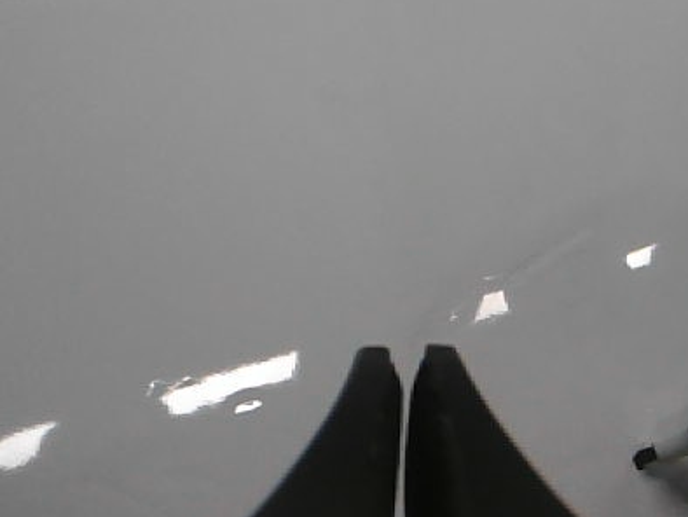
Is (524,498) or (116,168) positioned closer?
(524,498)

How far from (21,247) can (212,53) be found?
8.1 cm

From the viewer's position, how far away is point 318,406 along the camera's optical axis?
0.256m

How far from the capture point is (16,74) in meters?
0.243

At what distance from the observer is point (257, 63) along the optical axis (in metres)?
0.271

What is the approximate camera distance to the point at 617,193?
1.026 ft

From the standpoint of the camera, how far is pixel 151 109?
0.255m

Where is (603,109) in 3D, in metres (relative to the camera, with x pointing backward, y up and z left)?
(-0.321, 0.057, -0.099)

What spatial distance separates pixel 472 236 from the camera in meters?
0.286

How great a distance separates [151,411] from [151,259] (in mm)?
41

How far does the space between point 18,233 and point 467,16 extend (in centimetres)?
17.0

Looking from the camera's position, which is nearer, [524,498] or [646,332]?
[524,498]

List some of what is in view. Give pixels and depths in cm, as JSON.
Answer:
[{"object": "board", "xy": [196, 165], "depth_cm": 25.6}]

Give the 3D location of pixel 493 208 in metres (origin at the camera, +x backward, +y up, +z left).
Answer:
(-0.291, 0.017, -0.051)

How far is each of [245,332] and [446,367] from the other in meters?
0.151

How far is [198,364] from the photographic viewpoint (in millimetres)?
247

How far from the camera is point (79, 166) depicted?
0.798 feet

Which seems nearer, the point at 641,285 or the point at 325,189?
the point at 325,189
